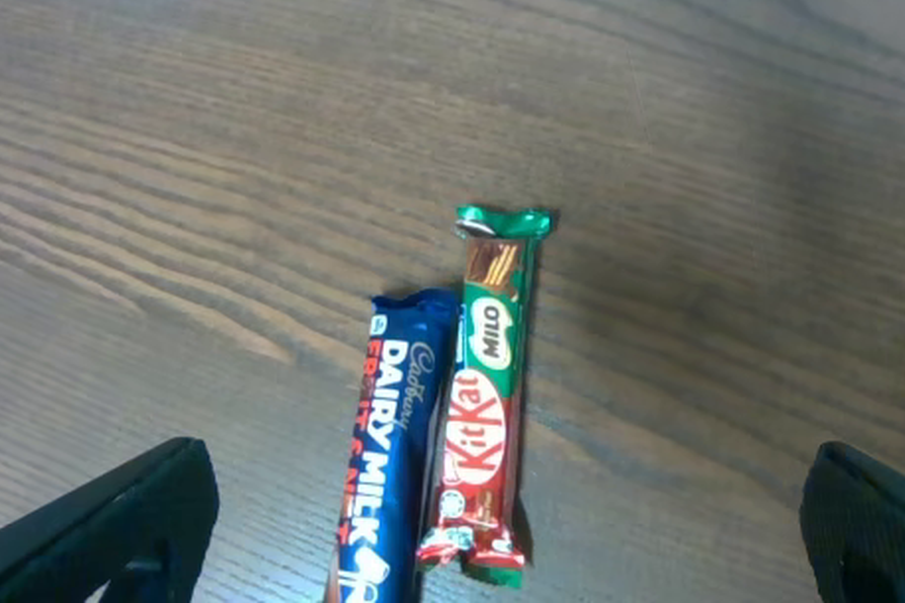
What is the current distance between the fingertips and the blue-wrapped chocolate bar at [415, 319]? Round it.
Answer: 16 centimeters
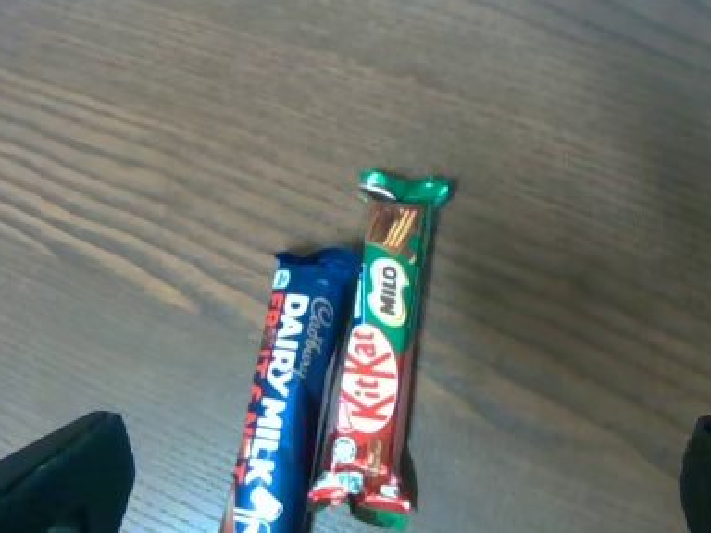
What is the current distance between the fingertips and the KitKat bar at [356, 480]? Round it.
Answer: 15 centimeters
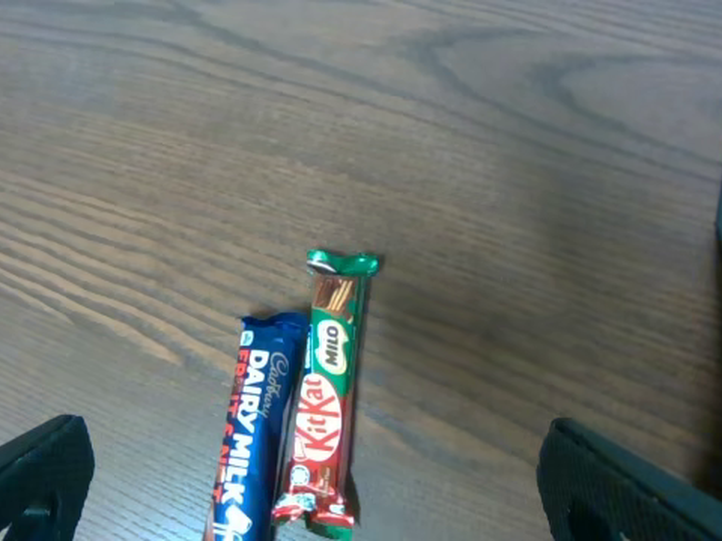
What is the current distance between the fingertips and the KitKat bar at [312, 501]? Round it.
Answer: 15 centimeters
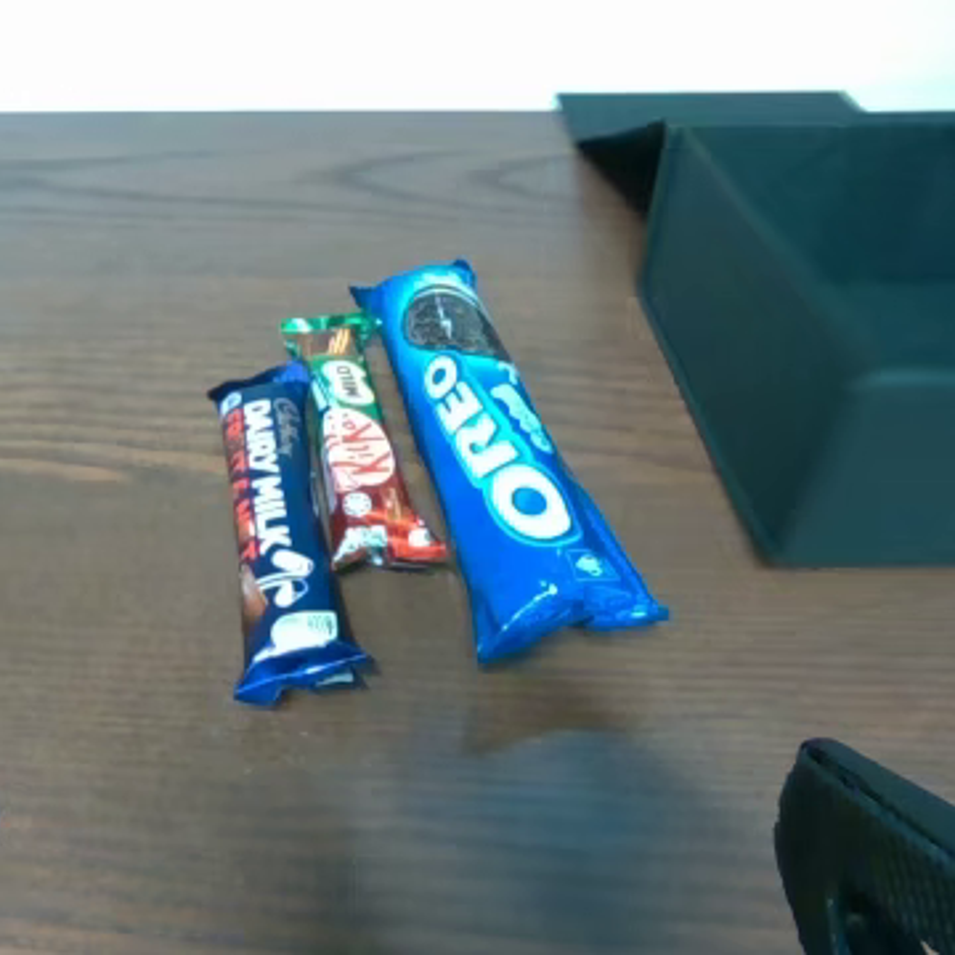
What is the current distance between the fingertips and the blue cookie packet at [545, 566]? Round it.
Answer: 17 centimeters
